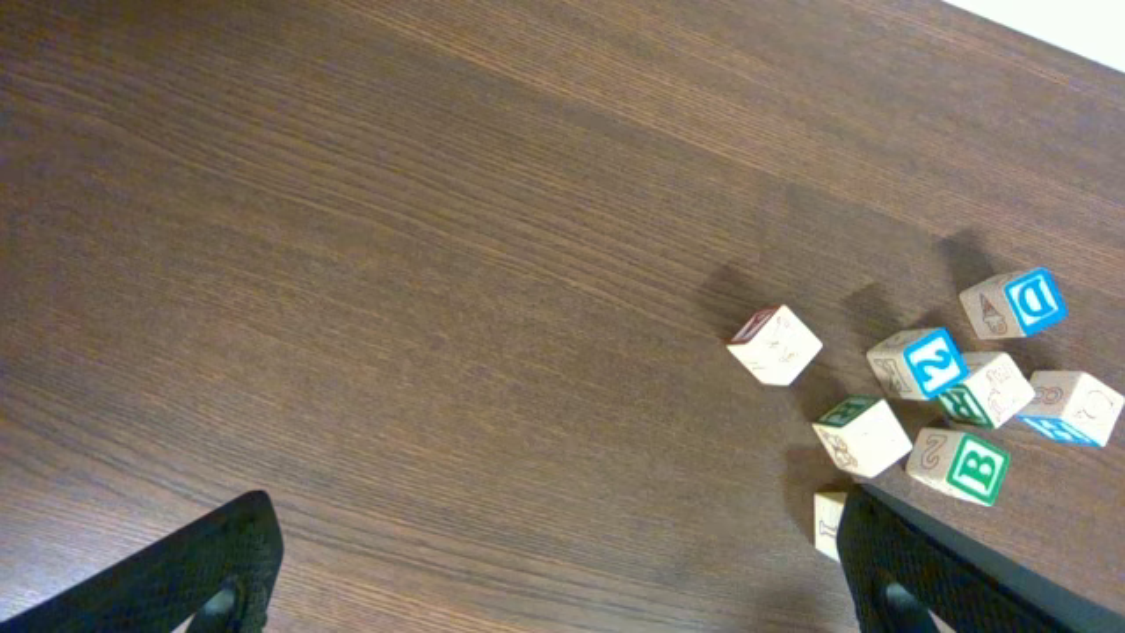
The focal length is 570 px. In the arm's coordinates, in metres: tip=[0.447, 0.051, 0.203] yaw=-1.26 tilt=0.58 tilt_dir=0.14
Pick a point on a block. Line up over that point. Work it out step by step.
Block: pixel (776, 345)
Spot straight below the gripper: (517, 427)
Gap right in the picture ≈ 0.130 m
Gap up in the picture ≈ 0.043 m
Picture right, in the arm's axes = (cos(yaw), sin(yaw)) = (cos(-1.26), sin(-1.26)) = (0.306, -0.952)
Picture up, in the arm's axes = (-sin(yaw), cos(yaw)) = (0.952, 0.306)
Move = gap right · picture right + gap up · picture up = 0.130 · (0.306, -0.952) + 0.043 · (0.952, 0.306) = (0.081, -0.111) m
New position = tip + move = (0.447, 0.051) + (0.081, -0.111) = (0.528, -0.060) m
Distance to move = √(0.081² + (-0.111)²) = 0.137 m
Lined up before the move (within 0.02 m)? 0.137 ≥ 0.02, so no
